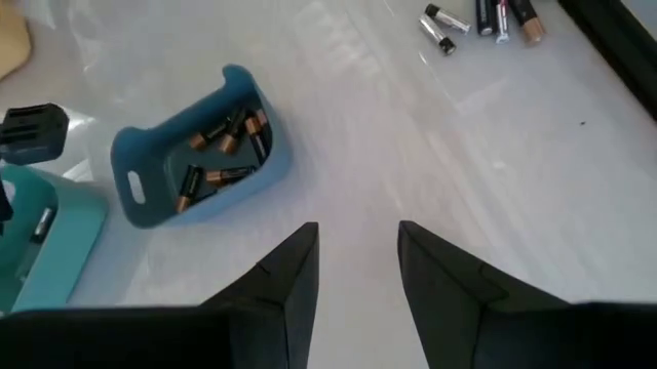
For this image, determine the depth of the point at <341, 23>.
Roughly 32.7 cm
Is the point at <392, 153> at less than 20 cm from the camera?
No
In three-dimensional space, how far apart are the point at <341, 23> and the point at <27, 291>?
Roughly 39.0 cm
